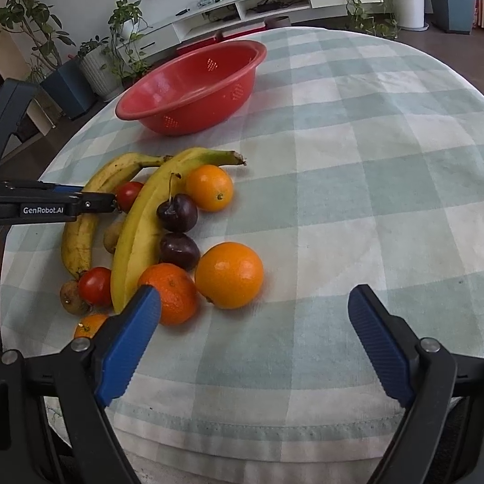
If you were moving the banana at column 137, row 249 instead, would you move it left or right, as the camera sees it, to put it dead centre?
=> Right
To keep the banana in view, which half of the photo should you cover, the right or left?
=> Right
